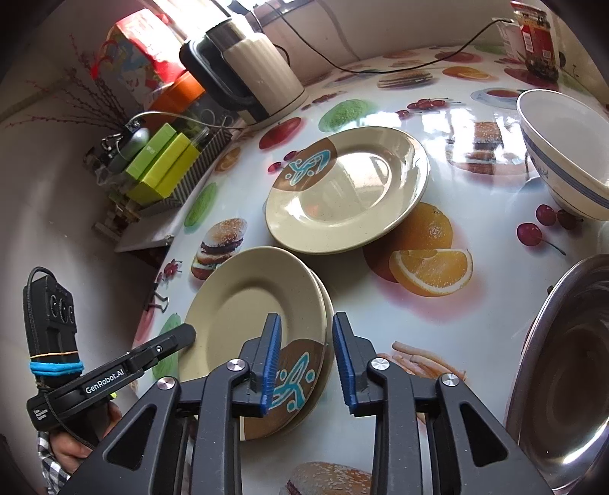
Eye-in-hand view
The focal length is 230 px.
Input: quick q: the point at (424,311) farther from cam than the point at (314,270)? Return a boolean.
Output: false
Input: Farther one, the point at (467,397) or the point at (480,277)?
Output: the point at (480,277)
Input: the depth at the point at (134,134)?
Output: approx. 38.2 cm
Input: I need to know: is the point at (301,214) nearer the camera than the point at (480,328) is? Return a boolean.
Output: false
